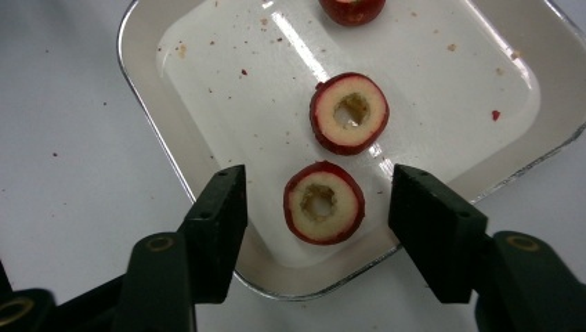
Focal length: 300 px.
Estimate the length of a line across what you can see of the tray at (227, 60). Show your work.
Actual size ≈ 14.4 cm
Edge pixels: (165, 150), (559, 150)
Size in pixels = 559 − 165 = 394 px
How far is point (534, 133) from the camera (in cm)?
11.3
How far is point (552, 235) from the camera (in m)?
0.115
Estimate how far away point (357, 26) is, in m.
0.133
